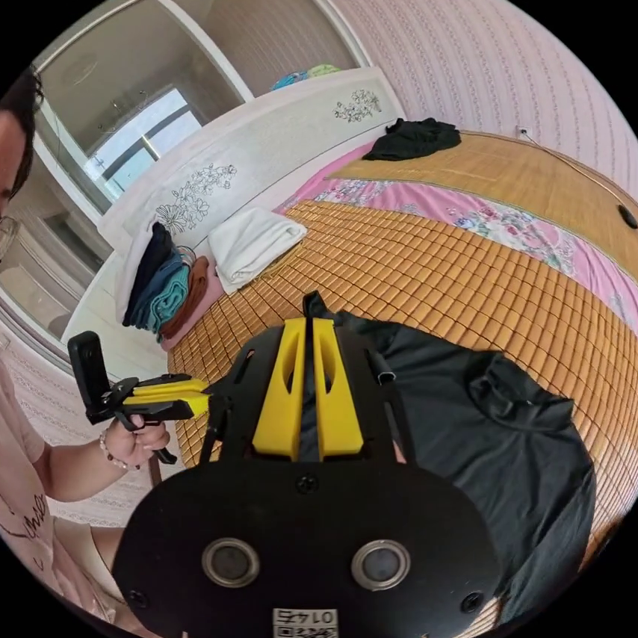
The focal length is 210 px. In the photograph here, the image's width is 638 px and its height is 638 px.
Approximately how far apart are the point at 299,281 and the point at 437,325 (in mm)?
328

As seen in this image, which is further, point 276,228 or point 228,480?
point 276,228

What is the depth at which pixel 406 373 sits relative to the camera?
0.908ft

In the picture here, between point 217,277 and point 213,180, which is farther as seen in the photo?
point 213,180

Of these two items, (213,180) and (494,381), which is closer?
(494,381)

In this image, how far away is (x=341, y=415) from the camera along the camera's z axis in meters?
0.07

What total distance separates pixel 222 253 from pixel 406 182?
643mm

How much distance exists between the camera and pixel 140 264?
44.4 centimetres

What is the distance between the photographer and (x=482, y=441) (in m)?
0.19

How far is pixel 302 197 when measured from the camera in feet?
2.75

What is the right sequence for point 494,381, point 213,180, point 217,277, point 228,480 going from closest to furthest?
point 228,480 < point 494,381 < point 217,277 < point 213,180

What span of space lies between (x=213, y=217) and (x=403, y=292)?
832 millimetres

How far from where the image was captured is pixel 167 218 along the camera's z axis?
2.236 ft

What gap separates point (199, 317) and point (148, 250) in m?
0.26

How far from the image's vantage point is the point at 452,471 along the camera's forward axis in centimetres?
18.9

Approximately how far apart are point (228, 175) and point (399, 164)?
0.72 meters

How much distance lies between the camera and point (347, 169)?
849 millimetres

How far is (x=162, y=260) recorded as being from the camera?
1.591 ft

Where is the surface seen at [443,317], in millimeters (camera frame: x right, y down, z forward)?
(202, -2, 309)

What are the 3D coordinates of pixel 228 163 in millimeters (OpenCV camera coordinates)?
(-374, -663, 698)

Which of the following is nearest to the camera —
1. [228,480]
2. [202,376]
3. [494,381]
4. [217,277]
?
[228,480]

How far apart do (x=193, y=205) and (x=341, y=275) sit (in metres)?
0.73

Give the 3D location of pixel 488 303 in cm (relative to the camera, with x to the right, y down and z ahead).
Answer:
(28.1, -2.6, 28.4)
